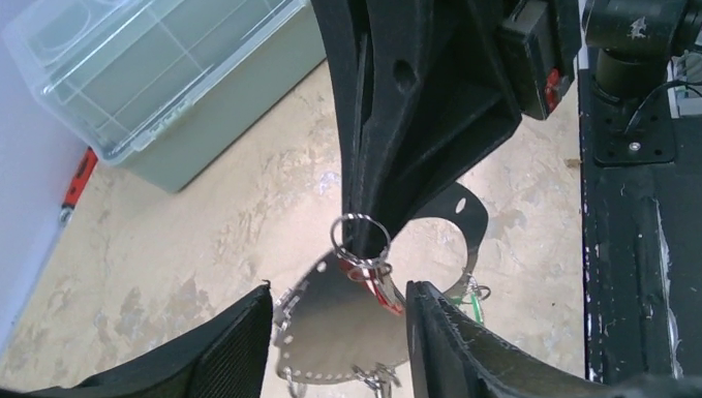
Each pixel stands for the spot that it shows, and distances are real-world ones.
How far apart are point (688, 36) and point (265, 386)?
1.617 ft

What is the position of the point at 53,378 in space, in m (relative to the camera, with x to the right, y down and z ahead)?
(-0.366, 0.222, 0.548)

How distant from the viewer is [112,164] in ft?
1.730

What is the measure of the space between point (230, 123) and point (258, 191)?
10.3 cm

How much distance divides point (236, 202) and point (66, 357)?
0.285 metres

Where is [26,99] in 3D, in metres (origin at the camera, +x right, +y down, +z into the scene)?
(-0.480, -0.146, 0.677)

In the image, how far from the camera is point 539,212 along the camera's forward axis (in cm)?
43.6

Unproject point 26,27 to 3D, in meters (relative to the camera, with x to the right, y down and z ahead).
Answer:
(-0.376, -0.199, 0.534)

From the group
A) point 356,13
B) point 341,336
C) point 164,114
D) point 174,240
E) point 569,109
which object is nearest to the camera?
point 356,13

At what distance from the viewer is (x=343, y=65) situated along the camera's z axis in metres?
0.140

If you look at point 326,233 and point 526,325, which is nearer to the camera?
point 526,325

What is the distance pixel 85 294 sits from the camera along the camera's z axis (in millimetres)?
599

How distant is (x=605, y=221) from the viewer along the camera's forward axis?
406 mm

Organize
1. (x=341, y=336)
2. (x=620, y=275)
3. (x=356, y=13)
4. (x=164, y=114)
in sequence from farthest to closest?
(x=164, y=114) > (x=620, y=275) > (x=341, y=336) > (x=356, y=13)

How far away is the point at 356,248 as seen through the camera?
0.164 metres

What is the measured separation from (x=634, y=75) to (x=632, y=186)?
10.3 centimetres

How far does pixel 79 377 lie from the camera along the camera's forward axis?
0.535m

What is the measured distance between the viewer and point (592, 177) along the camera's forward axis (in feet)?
1.416

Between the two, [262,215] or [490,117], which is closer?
[490,117]

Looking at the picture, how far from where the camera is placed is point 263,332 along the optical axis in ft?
0.432

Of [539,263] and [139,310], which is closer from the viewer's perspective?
[539,263]

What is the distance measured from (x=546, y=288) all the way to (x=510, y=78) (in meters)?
0.312

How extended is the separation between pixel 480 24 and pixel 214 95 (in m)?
0.482
